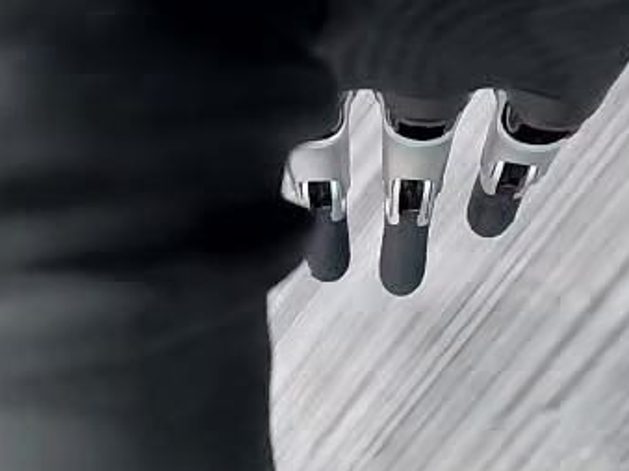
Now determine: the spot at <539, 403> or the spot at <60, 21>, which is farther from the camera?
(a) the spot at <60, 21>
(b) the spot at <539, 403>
(b) the spot at <539, 403>
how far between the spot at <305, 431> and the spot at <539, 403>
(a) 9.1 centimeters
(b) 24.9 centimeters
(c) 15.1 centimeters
(b) 24.9 centimeters
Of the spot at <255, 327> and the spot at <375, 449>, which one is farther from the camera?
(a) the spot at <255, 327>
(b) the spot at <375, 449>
(b) the spot at <375, 449>
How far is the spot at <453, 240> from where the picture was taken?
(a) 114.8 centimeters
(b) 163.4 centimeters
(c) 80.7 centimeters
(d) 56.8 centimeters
(d) 56.8 centimeters
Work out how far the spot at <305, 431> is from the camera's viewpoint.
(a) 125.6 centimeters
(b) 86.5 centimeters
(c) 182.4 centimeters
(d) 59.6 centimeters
(d) 59.6 centimeters
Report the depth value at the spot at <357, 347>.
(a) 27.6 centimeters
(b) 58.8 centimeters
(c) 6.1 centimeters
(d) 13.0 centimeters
(b) 58.8 centimeters
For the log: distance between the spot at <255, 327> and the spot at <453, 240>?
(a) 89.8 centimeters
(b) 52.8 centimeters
(b) 52.8 centimeters
